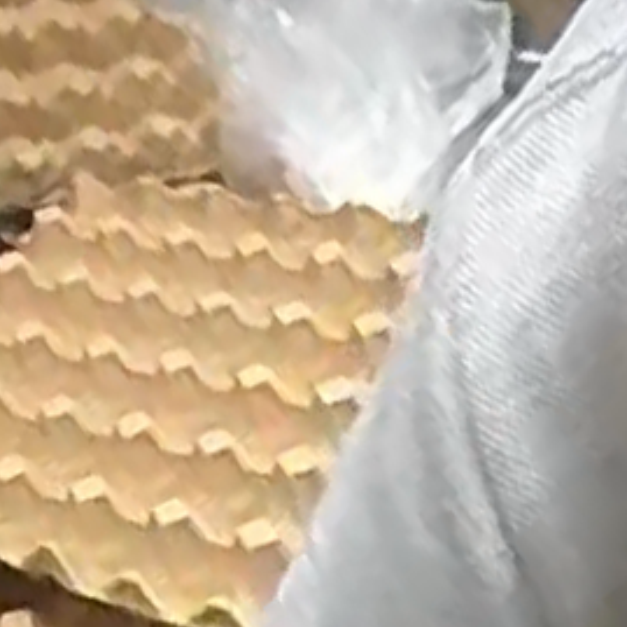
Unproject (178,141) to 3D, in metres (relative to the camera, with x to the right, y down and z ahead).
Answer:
(-0.093, -0.118, 1.032)

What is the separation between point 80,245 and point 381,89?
0.702 feet

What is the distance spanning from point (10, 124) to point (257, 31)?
0.189 metres

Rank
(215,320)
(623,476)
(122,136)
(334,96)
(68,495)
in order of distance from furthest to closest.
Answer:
(122,136)
(334,96)
(215,320)
(68,495)
(623,476)

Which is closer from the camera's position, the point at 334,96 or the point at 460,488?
the point at 460,488

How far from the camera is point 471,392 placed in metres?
0.215

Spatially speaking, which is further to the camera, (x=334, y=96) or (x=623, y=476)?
(x=334, y=96)

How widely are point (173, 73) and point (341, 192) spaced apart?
203 mm

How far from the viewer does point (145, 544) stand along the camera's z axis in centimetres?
71.5

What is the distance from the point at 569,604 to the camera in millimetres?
205

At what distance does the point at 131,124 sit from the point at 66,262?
0.572 ft

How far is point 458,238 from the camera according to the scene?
231 mm

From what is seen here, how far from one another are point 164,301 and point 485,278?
632 mm

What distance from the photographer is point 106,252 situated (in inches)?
34.84

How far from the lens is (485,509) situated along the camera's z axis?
8.38 inches

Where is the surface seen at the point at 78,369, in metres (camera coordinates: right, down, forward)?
(-0.131, 0.031, 0.824)

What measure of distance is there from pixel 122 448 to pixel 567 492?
1.907ft

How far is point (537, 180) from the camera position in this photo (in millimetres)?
224

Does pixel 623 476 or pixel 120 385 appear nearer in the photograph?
pixel 623 476

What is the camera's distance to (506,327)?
0.213 meters

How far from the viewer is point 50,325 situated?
2.785ft

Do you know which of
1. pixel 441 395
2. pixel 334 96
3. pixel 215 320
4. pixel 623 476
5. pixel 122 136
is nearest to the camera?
pixel 623 476

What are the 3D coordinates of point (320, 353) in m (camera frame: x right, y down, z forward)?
(0.004, 0.021, 0.795)
